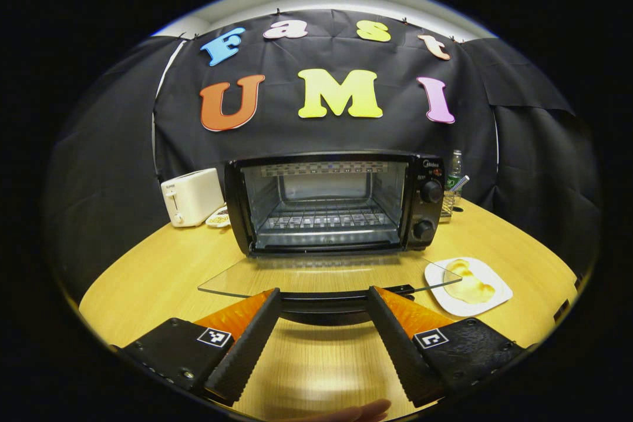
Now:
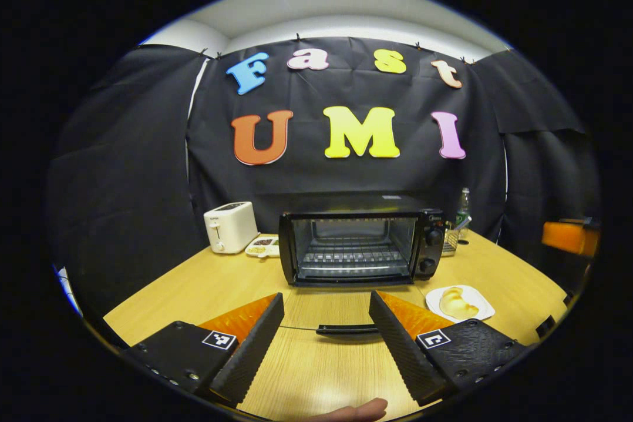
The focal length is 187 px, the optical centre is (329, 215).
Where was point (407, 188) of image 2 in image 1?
[391, 149]
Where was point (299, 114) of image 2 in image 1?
[272, 78]
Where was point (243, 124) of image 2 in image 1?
[212, 92]
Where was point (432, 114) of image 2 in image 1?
[418, 79]
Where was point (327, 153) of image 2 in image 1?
[301, 113]
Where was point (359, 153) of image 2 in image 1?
[337, 112]
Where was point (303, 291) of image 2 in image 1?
[263, 264]
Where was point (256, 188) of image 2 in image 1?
[223, 155]
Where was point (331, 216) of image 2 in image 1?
[293, 160]
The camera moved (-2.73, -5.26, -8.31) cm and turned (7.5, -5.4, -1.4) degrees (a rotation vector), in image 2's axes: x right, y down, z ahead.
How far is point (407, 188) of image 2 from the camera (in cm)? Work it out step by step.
In image 1: (391, 149)
Lens distortion: too large to triangulate
Depth ~ 73.9 cm
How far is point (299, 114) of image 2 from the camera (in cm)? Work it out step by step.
In image 1: (272, 78)
Lens distortion: too large to triangulate
Depth ~ 68.4 cm
